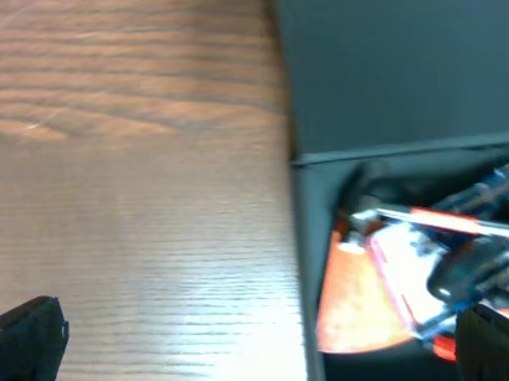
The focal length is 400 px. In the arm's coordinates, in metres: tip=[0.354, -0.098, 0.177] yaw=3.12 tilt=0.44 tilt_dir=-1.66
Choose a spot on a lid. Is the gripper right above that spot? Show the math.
Lid: pixel (453, 51)
Going straight down, the gripper lands at: (251, 223)
Gap right in the image ≈ 0.112 m
Gap up in the image ≈ 0.105 m
Image right, in the arm's axes = (cos(yaw), sin(yaw)) = (cos(3.12), sin(3.12)) = (-1.000, 0.022)
Image up, in the arm's axes = (-sin(yaw), cos(yaw)) = (-0.022, -1.000)
Move = gap right * image right + gap up * image up = 0.112 * (-1.000, 0.022) + 0.105 * (-0.022, -1.000) = (-0.114, -0.103) m
Target = tip + move = (0.354, -0.098) + (-0.114, -0.103) = (0.240, -0.201) m
Distance to move = sqrt((-0.114)^2 + (-0.103)^2) = 0.154 m
Lined up (within 0.02 m)? 0.154 >= 0.02, so no
